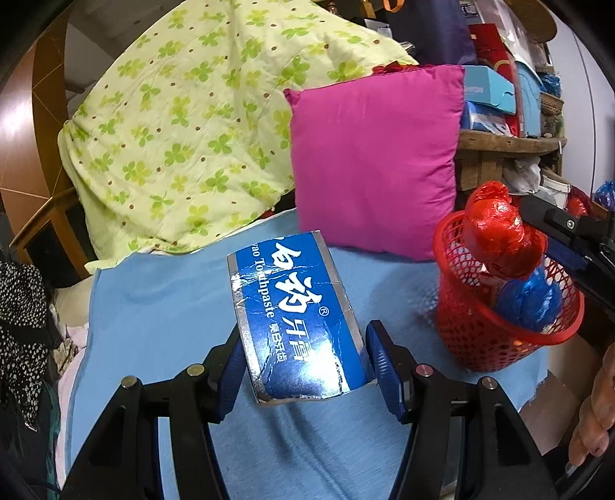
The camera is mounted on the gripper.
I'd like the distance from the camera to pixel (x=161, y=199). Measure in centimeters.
around 78.2 centimeters
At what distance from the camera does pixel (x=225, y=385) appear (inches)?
around 3.0 inches
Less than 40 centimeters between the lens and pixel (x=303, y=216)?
no
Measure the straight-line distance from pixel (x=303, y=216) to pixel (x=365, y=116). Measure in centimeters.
around 28.0 centimeters
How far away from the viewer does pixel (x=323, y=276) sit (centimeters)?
around 12.2 centimeters
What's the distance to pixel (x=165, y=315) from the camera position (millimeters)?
around 466 millimeters
